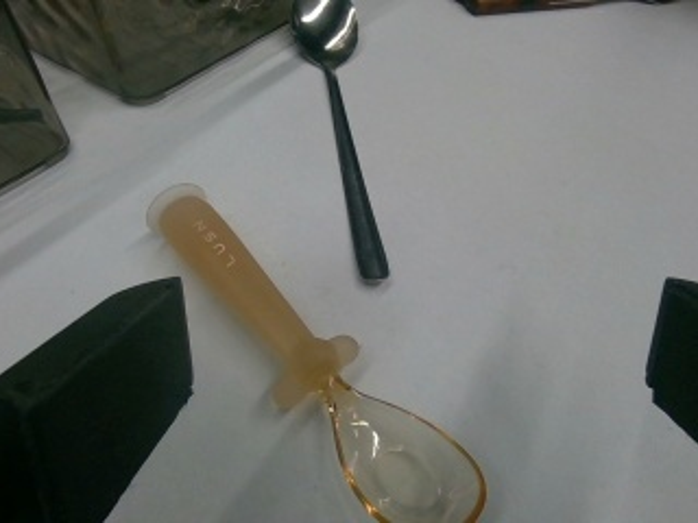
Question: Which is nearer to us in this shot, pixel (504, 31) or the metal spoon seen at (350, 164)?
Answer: the metal spoon seen at (350, 164)

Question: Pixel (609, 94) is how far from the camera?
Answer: about 25.2 cm

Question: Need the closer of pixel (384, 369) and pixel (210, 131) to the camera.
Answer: pixel (384, 369)

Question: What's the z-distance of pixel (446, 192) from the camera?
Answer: about 19.3 cm

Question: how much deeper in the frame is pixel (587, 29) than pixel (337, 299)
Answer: about 14.3 cm

